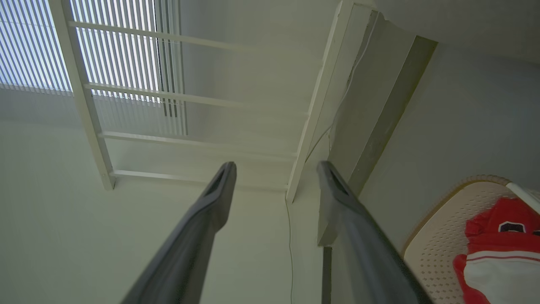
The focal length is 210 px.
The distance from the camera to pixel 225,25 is 763 mm.
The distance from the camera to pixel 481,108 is 419 mm.
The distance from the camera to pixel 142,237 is 889 mm.
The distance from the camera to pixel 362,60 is 784 mm.
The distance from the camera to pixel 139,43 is 720 mm.
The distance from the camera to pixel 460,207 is 344 mm.
